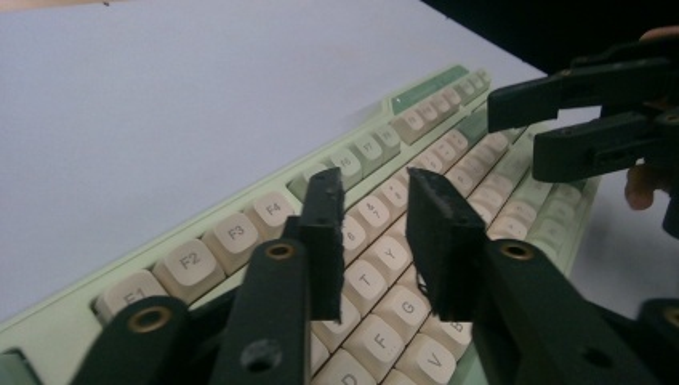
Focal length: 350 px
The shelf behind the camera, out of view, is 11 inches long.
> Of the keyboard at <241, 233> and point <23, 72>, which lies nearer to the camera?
keyboard at <241, 233>
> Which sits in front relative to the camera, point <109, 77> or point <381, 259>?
point <381, 259>
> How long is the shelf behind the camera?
11 inches
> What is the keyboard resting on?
The keyboard is on a pale, flat tabletop.
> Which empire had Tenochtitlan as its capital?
The Aztec Empire
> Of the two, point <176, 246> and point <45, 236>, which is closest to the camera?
point <176, 246>
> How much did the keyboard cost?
The photo can't show that.
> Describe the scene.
A pale green keyboard with cream and green keys lies diagonally on a light, plain surface. Dark gripper jaws reach in from the bottom, and another dark jointed tool with part of a hand is at the right.
